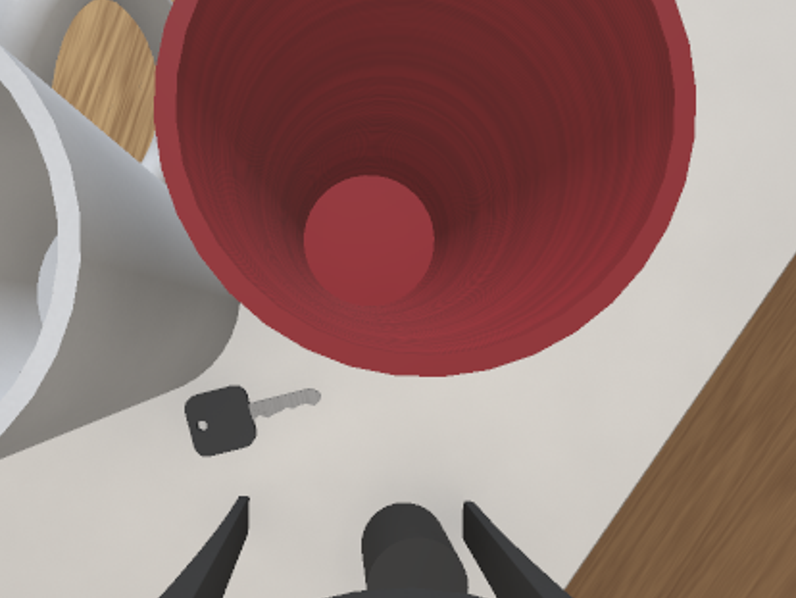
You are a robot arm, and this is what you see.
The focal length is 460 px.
The distance from the fingertips to the cap near column 410, row 552 is 0.031 metres.
The distance from the fingertips to the key near column 235, row 416 is 0.057 metres.
The distance from the fingertips to the cup near column 425, row 158 is 0.124 metres.
